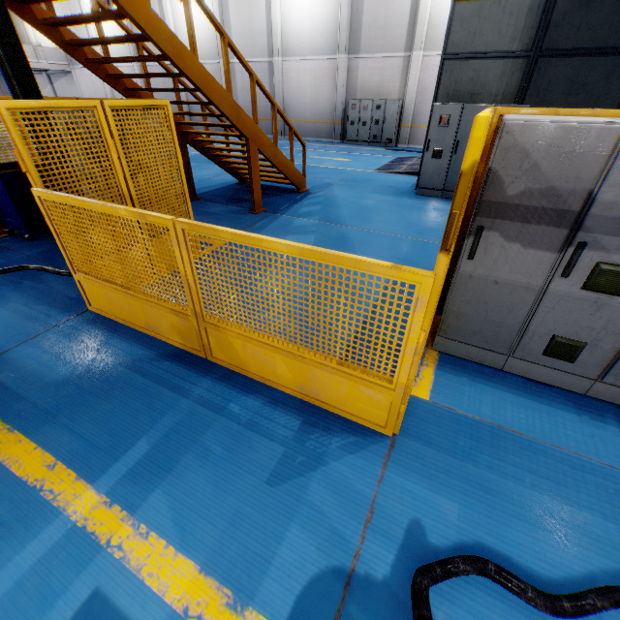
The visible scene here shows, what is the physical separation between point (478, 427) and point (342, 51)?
20054 mm

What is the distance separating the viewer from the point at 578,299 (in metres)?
2.55

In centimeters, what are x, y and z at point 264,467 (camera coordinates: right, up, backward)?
(-34, -119, -234)

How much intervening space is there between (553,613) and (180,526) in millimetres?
2191

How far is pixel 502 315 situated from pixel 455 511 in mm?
1732

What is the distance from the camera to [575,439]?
8.41 feet

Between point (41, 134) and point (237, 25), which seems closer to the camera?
point (41, 134)

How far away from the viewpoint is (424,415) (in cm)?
274

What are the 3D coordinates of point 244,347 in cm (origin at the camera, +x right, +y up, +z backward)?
(-61, -35, -291)

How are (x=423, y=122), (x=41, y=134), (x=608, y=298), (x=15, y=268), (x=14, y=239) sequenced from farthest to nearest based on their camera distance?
(x=423, y=122), (x=14, y=239), (x=15, y=268), (x=41, y=134), (x=608, y=298)

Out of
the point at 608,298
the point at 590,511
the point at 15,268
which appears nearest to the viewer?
the point at 590,511

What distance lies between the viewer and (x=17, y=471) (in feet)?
7.54

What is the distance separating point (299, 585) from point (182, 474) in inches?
42.8

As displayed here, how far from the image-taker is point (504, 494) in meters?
2.20

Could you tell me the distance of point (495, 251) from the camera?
2650mm

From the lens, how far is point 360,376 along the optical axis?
2404 millimetres

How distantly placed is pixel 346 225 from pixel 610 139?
16.2 feet

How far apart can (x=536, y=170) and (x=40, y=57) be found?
35970mm

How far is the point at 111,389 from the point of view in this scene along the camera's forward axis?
9.64ft

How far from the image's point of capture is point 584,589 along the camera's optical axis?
5.84ft

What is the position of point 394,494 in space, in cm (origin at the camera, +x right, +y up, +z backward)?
(60, -131, -219)

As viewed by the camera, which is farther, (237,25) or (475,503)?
(237,25)

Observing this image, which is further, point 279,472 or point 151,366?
point 151,366
